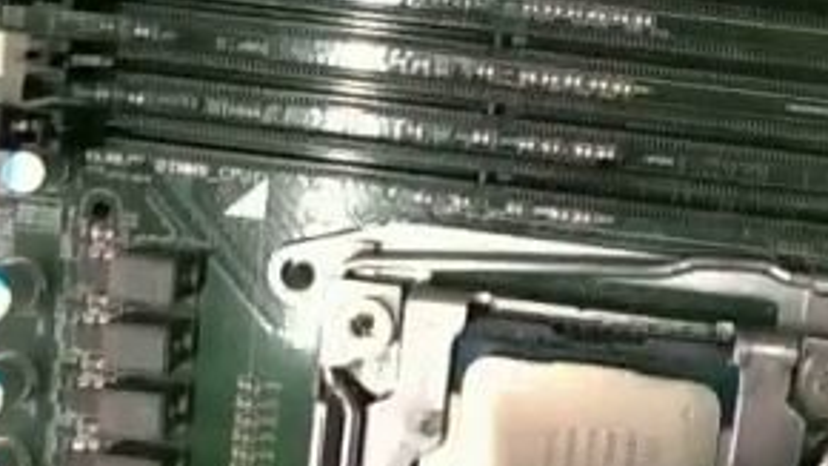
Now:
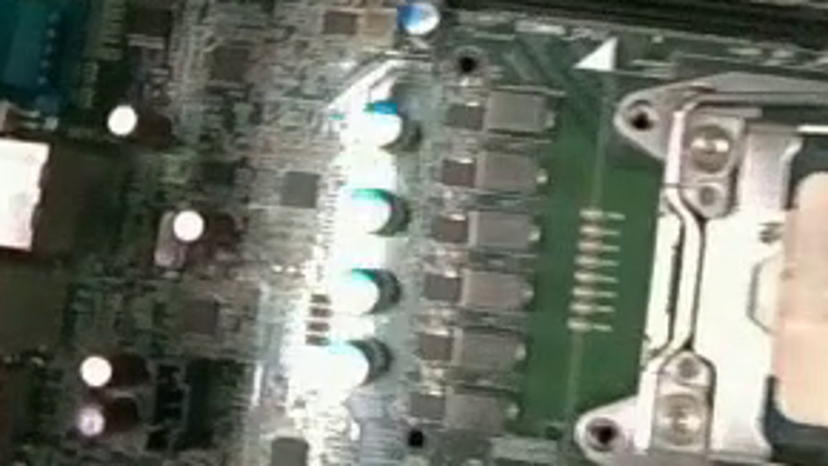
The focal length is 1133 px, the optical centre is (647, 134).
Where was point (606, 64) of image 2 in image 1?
[259, 210]
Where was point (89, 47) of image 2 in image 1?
out of view
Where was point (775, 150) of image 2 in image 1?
[444, 323]
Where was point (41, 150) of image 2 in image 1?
out of view
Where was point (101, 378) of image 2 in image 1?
out of view
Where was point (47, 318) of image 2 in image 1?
out of view
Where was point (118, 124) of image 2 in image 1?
out of view
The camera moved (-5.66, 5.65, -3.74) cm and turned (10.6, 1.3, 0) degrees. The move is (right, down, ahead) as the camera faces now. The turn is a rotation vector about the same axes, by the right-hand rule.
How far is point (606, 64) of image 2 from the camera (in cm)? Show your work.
Match in image 1: (259, 210)
Lens distortion: small
Corrected for the turn = (259, 210) rotated by (-10.6, -1.3, 0) degrees = (218, 427)
Parallax in x = 218 - 606 = -388 px
Pixels from centre = 218 - 647 = -429 px
Depth = (focal length * move right - pixels from centre * move ahead) / parallax = (1133 * (-5.66) - (-429) * (-3.74)) / (-388) = (-6412.78 - 1604.46) / (-388) = -8017.24 / (-388) = 20.7 cm
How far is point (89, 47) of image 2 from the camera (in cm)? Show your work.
Match in image 1: out of view, so can't triangulate
Depth by eye ~ 20.6 cm
